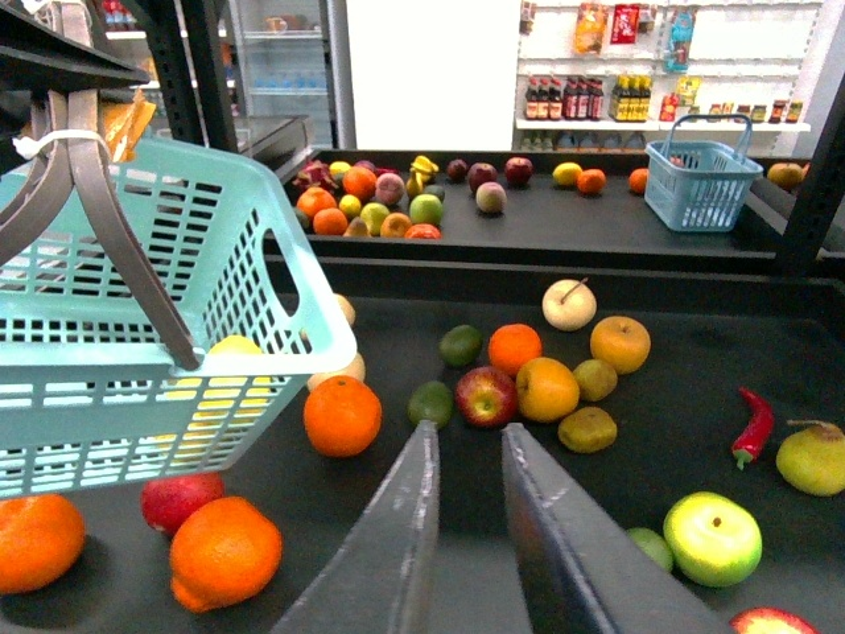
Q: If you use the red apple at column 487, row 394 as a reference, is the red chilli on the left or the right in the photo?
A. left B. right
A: B.
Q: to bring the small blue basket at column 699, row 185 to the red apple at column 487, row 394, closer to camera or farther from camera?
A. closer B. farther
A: A.
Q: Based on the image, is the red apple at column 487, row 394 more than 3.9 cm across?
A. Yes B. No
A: A.
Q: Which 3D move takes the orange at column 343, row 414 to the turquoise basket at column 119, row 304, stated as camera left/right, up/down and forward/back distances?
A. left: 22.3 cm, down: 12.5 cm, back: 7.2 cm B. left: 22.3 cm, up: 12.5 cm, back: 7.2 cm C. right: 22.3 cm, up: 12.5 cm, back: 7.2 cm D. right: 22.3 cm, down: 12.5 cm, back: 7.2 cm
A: B.
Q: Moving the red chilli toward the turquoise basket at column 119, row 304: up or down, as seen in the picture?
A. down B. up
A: B.
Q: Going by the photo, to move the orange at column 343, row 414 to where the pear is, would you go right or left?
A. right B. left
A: A.
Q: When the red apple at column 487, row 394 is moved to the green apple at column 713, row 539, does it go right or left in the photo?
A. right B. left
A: A.
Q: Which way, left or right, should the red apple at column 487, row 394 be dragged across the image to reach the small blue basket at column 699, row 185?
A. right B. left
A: A.
